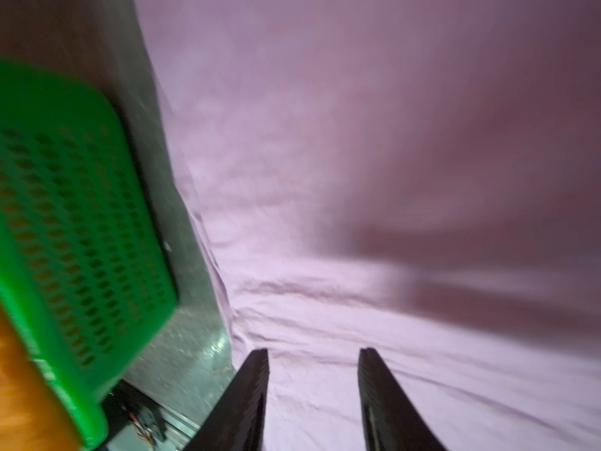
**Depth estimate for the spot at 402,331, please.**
13.8 centimeters

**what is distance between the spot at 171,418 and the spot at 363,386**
41.1 centimeters

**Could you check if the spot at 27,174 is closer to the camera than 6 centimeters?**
No

